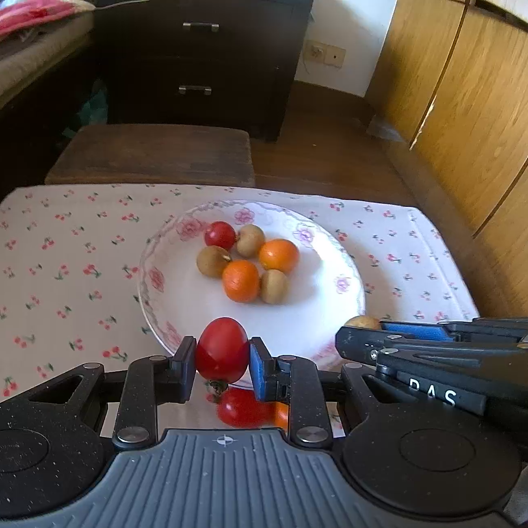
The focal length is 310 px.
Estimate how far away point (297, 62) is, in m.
0.692
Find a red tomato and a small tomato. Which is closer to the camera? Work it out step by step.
Red tomato: pixel (221, 350), depth ~ 14.0 cm
Small tomato: pixel (220, 235), depth ~ 27.2 cm
Depths: 14.0 < 27.2
Answer: red tomato
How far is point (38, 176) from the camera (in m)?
0.476
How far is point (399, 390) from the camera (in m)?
0.080
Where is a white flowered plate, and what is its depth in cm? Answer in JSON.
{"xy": [323, 325], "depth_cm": 24.6}
